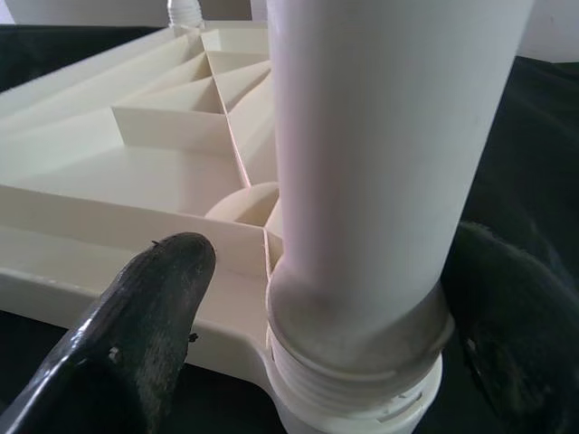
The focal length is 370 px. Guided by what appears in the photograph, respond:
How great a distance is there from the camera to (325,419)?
87 millimetres

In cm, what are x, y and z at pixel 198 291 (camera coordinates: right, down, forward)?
(-2.1, 1.8, 8.4)

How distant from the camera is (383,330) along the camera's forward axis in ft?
0.238

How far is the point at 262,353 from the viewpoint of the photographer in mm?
103

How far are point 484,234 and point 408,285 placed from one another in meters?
0.025

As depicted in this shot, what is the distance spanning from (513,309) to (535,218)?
0.184m

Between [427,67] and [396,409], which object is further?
[396,409]

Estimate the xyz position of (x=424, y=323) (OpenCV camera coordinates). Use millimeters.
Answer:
(28, 23, 74)

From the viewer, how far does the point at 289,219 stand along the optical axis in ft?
0.228

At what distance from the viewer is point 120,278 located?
7.0 centimetres

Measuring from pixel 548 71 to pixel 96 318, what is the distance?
483 millimetres

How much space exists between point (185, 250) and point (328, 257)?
0.037 meters

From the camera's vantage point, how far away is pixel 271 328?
86mm

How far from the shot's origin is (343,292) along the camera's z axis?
6.9 cm

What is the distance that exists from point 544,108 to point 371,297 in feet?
1.236

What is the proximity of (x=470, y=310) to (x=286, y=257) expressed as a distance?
3.8 centimetres

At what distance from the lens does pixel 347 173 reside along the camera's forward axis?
0.180ft

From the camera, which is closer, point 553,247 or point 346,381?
point 346,381

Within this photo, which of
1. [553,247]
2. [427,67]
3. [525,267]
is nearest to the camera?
[427,67]

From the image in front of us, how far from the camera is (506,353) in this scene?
0.063 metres

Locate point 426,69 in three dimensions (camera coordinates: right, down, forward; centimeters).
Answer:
(1.8, -1.8, 4.7)

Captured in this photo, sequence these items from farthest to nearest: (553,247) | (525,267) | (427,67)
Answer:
1. (553,247)
2. (525,267)
3. (427,67)
